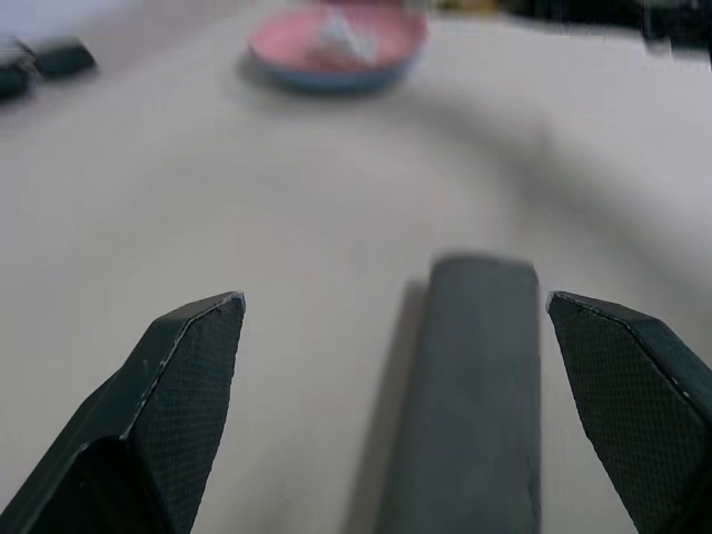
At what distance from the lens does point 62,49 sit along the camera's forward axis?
49.6cm

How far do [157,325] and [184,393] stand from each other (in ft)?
0.042

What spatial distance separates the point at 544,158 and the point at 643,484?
1.064 feet

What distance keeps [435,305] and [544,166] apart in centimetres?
19.3

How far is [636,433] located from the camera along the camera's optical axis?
0.070 m

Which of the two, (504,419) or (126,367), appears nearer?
(126,367)

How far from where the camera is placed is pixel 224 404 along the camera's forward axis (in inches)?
3.36

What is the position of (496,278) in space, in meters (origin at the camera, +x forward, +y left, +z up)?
(0.223, -0.071, -0.005)

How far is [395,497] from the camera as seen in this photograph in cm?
16.0

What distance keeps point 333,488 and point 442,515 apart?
51 millimetres

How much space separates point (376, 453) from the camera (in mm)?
195

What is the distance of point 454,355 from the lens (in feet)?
0.638

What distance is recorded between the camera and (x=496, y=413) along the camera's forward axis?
176 mm

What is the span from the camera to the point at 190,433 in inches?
2.77

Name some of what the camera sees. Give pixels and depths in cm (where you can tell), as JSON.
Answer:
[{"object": "case", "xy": [473, 389], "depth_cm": 18.2}, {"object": "blue plate", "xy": [335, 81]}]

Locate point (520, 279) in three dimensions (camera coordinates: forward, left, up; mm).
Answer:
(223, -83, -6)

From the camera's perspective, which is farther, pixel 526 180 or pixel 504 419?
pixel 526 180

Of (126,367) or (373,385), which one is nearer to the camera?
(126,367)
